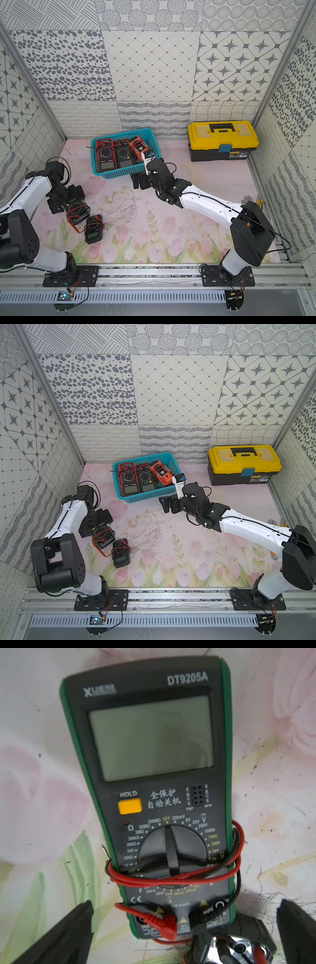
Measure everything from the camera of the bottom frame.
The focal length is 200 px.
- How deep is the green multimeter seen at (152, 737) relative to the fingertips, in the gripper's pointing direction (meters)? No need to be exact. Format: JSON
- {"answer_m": 0.05}
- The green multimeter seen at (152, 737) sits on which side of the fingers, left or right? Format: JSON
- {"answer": "left"}
